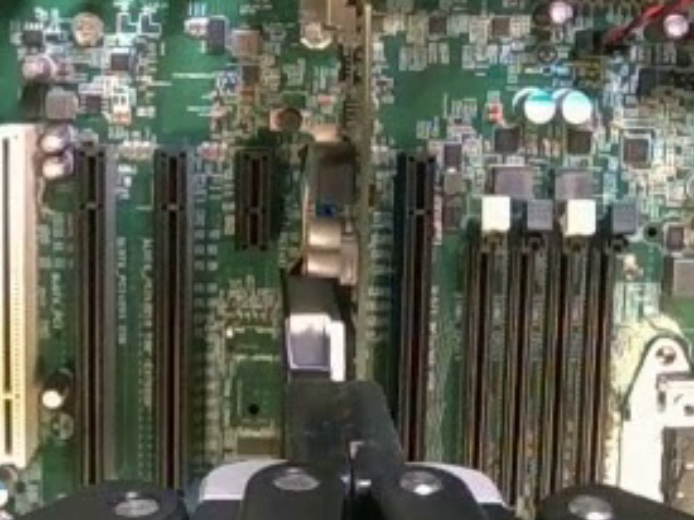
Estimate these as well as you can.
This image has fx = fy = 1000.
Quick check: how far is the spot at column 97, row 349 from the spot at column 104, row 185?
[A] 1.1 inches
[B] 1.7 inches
B

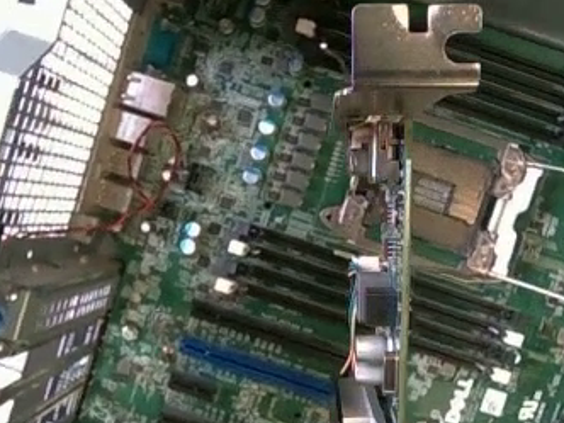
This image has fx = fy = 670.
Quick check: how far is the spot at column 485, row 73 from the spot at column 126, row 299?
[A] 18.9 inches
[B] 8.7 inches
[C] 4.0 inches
B

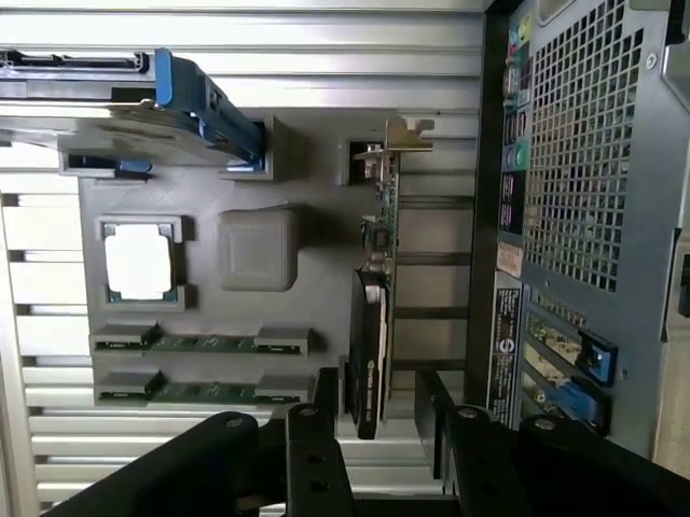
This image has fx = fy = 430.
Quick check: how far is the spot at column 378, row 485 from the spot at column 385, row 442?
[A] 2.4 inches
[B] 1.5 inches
B

